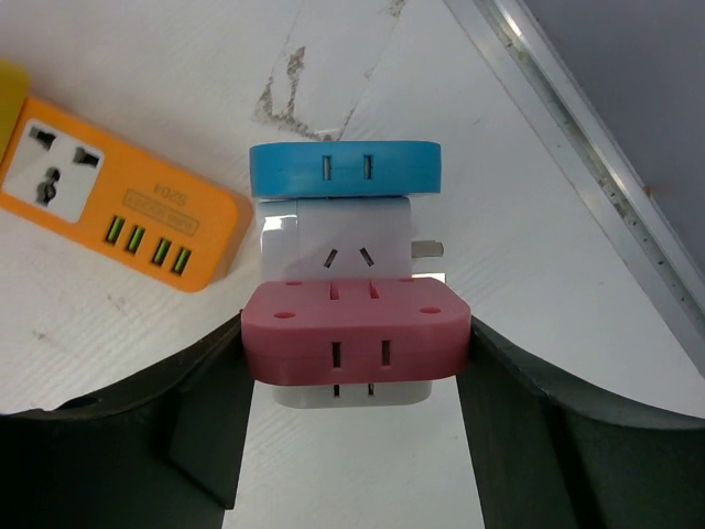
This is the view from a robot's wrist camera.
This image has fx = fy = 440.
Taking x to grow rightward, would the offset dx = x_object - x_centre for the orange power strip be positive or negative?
Negative.
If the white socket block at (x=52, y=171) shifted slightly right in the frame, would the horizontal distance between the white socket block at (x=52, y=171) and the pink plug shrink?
Yes.
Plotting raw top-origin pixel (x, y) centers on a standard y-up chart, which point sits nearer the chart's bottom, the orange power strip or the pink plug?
The orange power strip.
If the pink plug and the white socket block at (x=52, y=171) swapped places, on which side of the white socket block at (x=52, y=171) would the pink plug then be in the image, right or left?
Left.
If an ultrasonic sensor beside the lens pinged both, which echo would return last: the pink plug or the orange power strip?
The orange power strip.
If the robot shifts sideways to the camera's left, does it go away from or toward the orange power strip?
Toward.
